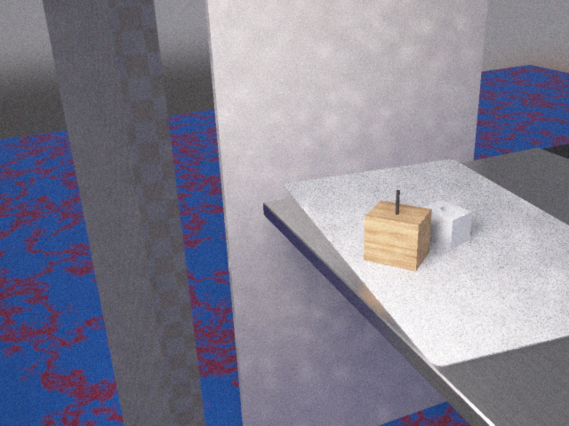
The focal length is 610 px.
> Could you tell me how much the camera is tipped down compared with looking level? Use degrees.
24 degrees.
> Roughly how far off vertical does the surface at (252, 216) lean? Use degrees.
0 degrees.
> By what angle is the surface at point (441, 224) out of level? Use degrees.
90 degrees.
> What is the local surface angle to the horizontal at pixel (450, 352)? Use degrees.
0 degrees.
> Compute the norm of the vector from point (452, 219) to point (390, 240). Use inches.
4 inches.
